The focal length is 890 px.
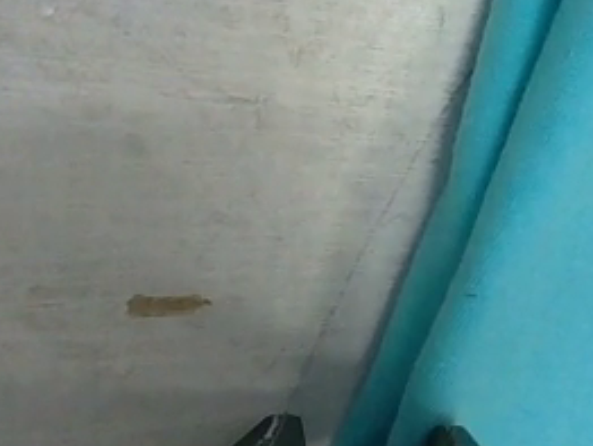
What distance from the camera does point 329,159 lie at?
0.452 ft

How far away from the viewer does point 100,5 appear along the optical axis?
0.384 feet

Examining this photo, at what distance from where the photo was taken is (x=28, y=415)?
0.423 ft

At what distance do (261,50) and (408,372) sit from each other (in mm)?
59

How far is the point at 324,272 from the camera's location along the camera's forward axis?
14.3cm

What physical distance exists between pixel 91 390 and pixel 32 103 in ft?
0.14

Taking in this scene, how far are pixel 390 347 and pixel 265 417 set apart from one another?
0.03 meters

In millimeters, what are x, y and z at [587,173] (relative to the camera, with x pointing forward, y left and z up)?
(148, -49, 8)

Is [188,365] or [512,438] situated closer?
[188,365]

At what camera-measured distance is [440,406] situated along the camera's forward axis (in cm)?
15.0

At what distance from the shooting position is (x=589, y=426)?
6.65 inches

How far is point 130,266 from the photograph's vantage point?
129 mm

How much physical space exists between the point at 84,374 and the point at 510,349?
72 mm

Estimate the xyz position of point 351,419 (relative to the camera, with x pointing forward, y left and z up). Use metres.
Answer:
(0.154, -0.010, -0.035)

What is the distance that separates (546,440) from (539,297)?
0.105 feet

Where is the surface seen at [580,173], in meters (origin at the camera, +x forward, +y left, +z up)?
(0.147, -0.048, 0.008)

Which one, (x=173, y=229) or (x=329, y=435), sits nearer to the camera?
(x=173, y=229)

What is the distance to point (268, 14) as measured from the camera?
4.99 inches

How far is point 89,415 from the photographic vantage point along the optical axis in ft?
0.44

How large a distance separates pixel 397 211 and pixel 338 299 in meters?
0.02

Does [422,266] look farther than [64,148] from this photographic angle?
Yes
